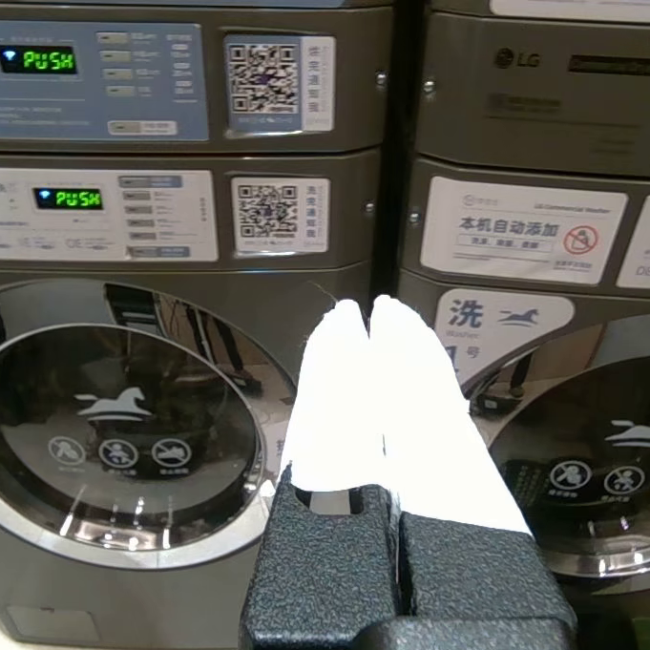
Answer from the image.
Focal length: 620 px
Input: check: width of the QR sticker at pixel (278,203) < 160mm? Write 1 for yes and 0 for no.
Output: 1
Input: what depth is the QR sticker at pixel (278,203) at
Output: 66cm
